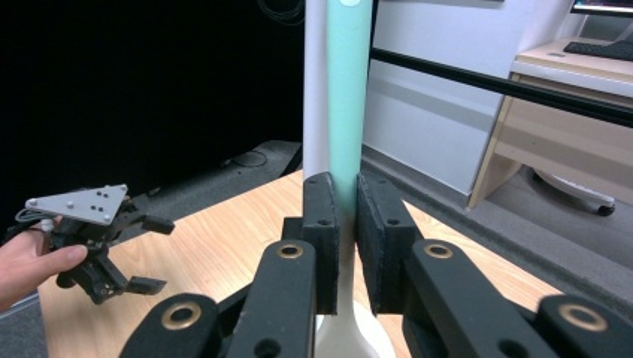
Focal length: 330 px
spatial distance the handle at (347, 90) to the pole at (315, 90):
0.4ft
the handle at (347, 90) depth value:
0.3ft
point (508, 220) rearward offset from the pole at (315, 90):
4.3ft
